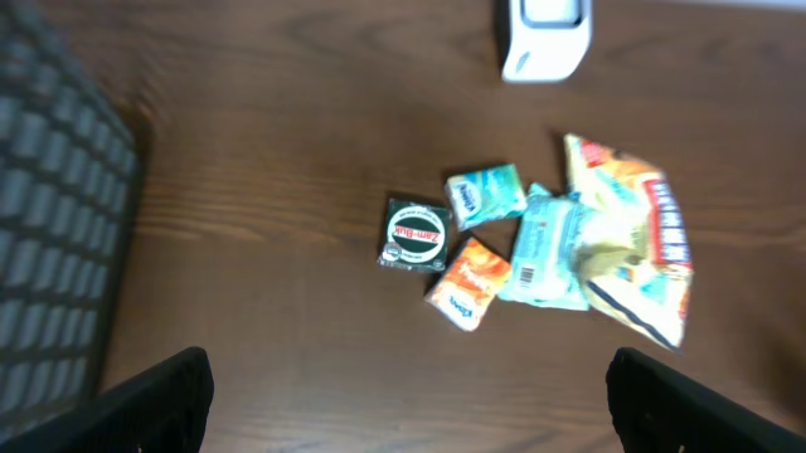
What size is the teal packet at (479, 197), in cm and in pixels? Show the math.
Physical size ≈ 7.3 cm
Edges: (452, 204), (521, 187)
Apparent size = √((521 − 452)² + (204 − 187)²) = 71 px
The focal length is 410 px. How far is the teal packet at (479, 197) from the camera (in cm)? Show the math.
Depth = focal length × physical size / apparent size = 410 × 7.3 / 71 = 42.2 cm
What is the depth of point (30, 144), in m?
0.238
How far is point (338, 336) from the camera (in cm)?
38.6
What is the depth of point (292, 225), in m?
0.408
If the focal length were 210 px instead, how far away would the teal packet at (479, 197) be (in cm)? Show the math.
Depth = focal length × physical size / apparent size = 210 × 7.3 / 71 = 21.6 cm
